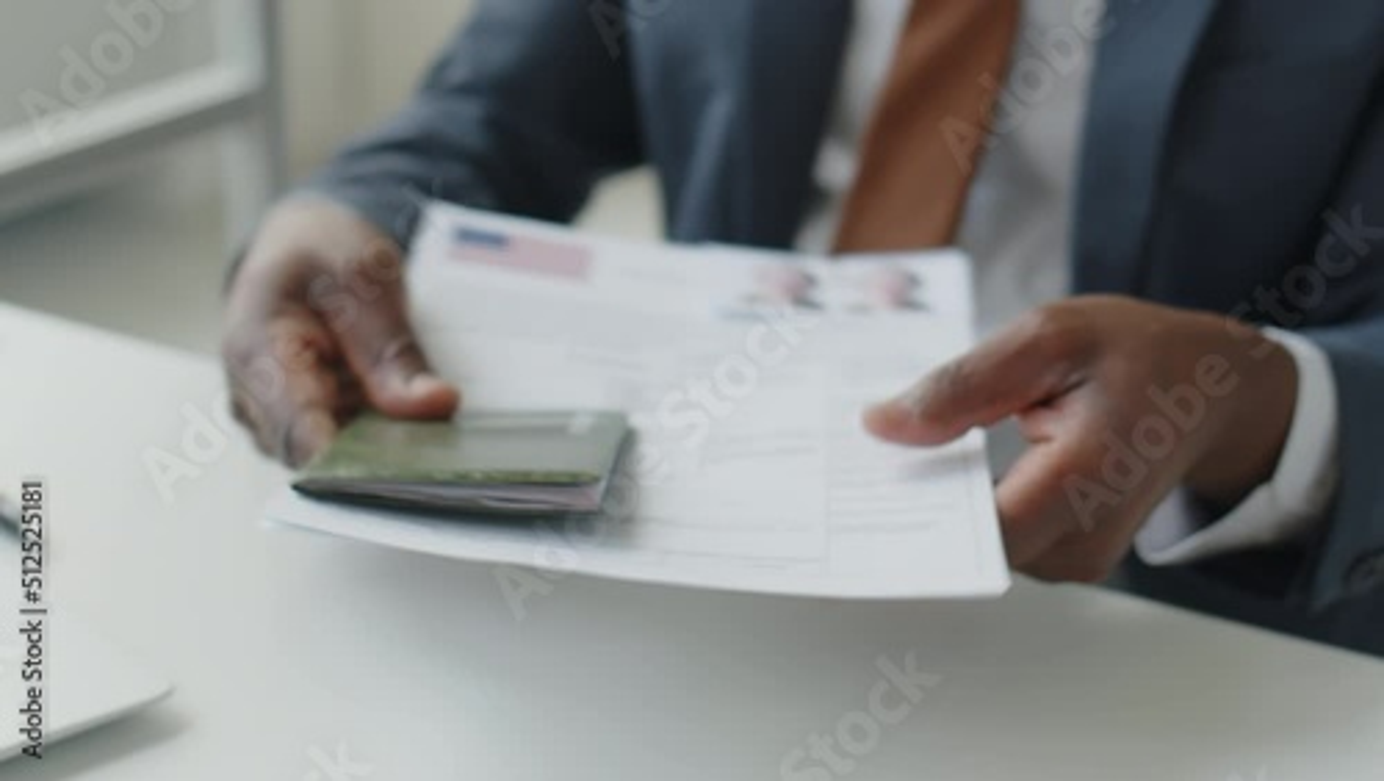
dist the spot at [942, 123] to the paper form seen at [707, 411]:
25.1 centimeters
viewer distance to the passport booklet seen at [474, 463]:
93.0 centimeters
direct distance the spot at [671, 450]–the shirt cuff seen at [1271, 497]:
23.1 centimeters
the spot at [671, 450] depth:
98.5 centimeters
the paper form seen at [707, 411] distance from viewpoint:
101.7 centimeters
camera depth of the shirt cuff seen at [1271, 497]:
101.9 centimeters
